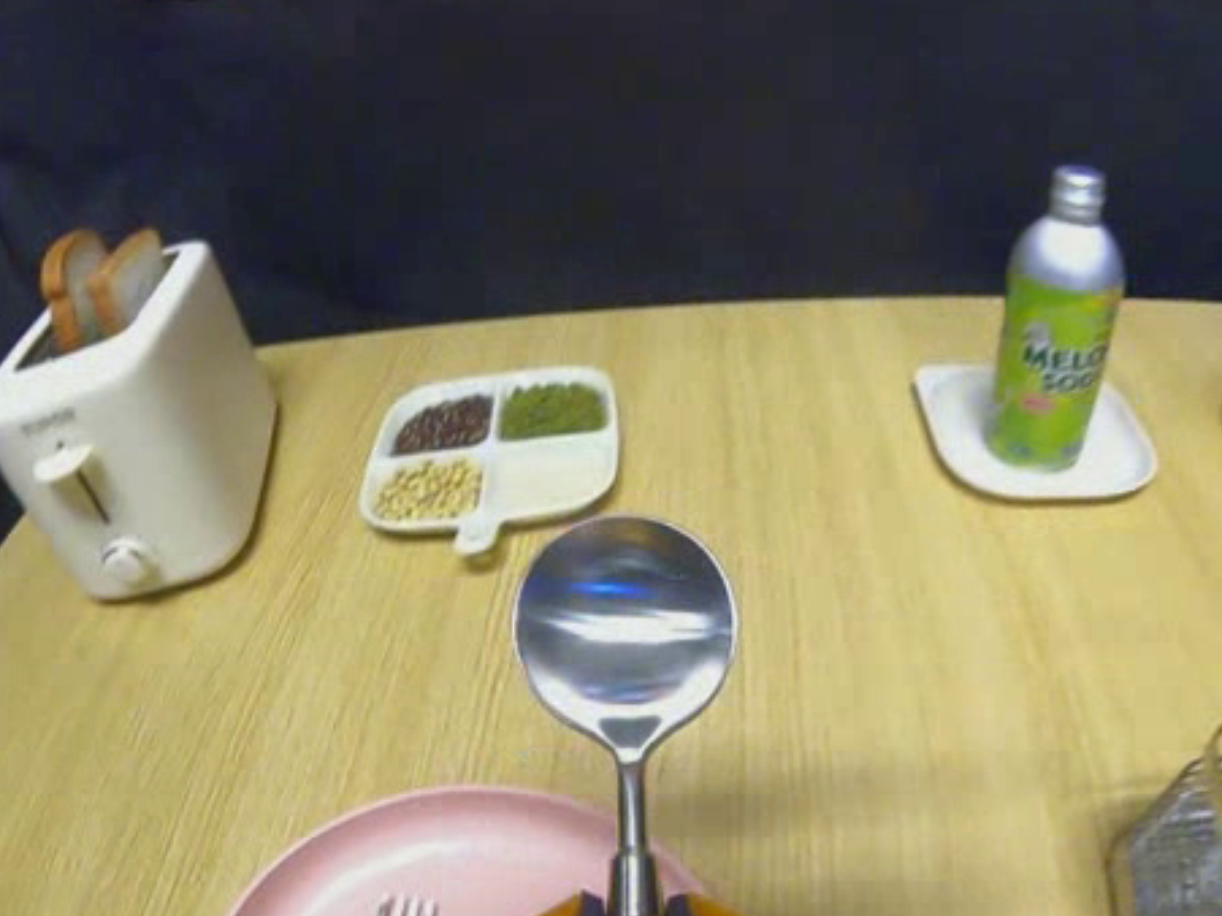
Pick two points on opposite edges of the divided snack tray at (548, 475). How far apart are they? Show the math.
Actual size ≈ 16.3 cm
Edges: (363, 479), (618, 447)
Size in pixels = √((618 − 363)² + (479 − 447)²) = 257 px
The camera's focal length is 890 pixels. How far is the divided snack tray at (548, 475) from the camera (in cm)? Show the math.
Distance from the camera = focal length × actual size / size in pixels = 890 × 16.3 / 257 = 56.4 cm
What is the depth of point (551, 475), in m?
0.53
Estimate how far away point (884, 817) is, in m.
0.34
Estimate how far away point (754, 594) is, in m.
0.45
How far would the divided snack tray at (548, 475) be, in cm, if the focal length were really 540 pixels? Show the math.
Distance from the camera = focal length × actual size / size in pixels = 540 × 16.3 / 257 = 34.2 cm
